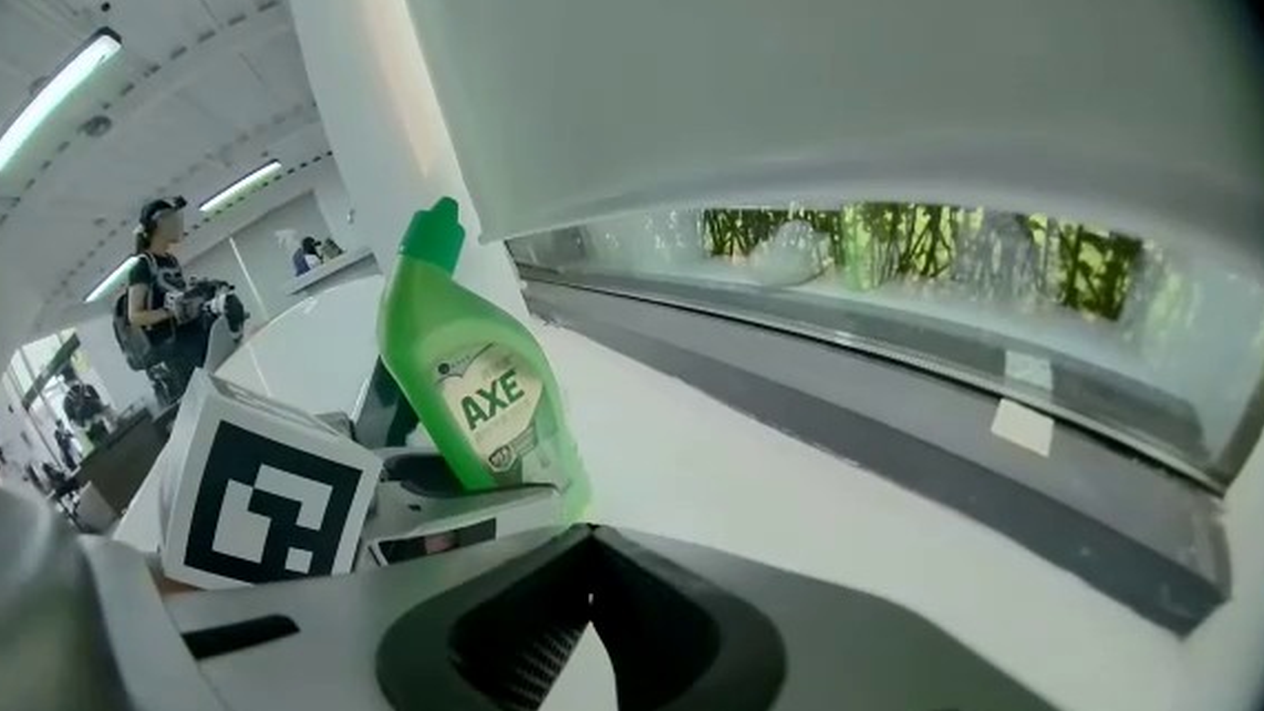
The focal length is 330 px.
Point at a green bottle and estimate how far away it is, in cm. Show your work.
Position in the image: (481, 386)
Endpoints: (418, 412), (536, 342)
Size in pixels = sqrt((536 - 418)^2 + (412 - 342)^2) = 137 px
True size ≈ 7.7 cm
Distance from the camera = focal length * true size / size in pixels = 330 * 7.7 / 137 = 18.5 cm
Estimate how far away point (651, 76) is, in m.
0.10
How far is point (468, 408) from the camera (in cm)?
17.5
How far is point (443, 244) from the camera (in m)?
0.16
